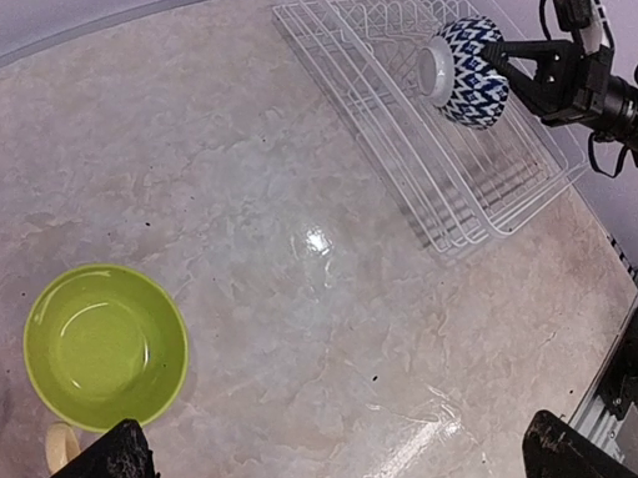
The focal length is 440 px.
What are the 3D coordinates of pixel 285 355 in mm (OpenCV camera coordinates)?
(-29, 101, 374)

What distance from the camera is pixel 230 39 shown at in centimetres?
49.1

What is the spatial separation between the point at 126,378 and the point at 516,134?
60.7cm

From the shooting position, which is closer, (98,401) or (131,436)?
(131,436)

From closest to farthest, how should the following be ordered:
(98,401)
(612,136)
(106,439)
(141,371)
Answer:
(106,439) → (98,401) → (141,371) → (612,136)

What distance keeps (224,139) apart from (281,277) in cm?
15.4

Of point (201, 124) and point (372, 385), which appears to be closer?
point (372, 385)

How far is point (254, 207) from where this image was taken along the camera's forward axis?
41.8cm

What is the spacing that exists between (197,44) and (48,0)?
191 mm

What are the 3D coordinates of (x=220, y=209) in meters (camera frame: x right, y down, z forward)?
(-0.092, -0.028, 0.405)

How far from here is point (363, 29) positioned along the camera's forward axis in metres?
0.58

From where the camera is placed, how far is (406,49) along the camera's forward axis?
0.60 metres

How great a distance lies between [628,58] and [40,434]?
0.84m

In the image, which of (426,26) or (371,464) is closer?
(371,464)

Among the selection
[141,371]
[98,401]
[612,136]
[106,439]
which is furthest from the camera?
[612,136]

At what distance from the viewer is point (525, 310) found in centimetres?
48.8

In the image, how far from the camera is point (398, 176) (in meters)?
0.49

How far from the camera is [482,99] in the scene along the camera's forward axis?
0.35 m

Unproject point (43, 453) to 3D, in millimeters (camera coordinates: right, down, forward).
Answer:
(-217, 170, 272)

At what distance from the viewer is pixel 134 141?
1.309 feet

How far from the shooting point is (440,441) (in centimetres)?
38.9

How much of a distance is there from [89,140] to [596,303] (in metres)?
0.67

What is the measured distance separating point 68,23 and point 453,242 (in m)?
0.53
